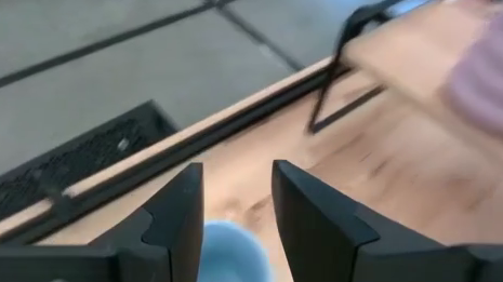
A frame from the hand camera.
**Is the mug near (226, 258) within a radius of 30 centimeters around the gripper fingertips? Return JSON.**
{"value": true}

